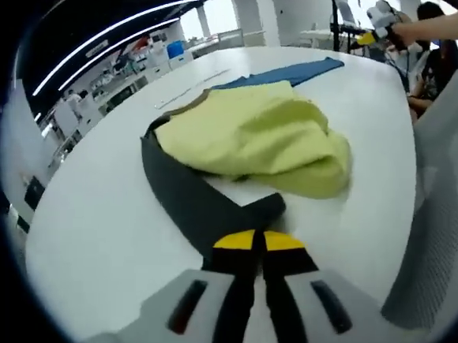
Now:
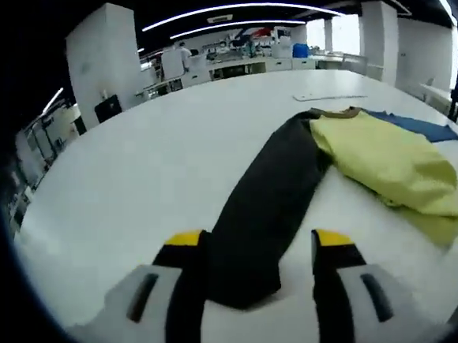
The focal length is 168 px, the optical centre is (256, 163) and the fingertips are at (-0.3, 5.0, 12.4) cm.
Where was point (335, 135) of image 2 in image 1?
[171, 133]
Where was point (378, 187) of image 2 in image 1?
[213, 167]
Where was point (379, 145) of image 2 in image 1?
[217, 120]
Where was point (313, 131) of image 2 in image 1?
[158, 139]
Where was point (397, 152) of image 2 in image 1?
[234, 118]
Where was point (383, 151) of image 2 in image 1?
[217, 125]
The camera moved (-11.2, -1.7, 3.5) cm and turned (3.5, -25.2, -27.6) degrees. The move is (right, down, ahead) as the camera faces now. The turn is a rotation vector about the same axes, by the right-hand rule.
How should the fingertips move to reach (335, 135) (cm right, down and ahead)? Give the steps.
Match in image 1: (171, 133)
Lens distortion: too large to triangulate
Depth: about 23.8 cm
Right of the camera: about 12.4 cm
Down from the camera: about -4.4 cm
Offset = (right, down, depth) - fingertips = (12.4, -4.4, 23.8) - (-0.3, 5.0, 12.4) = (12.7, -9.4, 11.4) cm
Between the fingers? no
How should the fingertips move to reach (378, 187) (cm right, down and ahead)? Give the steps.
Match in image 1: (213, 167)
Lens distortion: too large to triangulate
Depth: about 15.6 cm
Right of the camera: about 14.3 cm
Down from the camera: about 2.8 cm
Offset = (right, down, depth) - fingertips = (14.3, 2.8, 15.6) - (-0.3, 5.0, 12.4) = (14.6, -2.2, 3.2) cm
Between the fingers? no
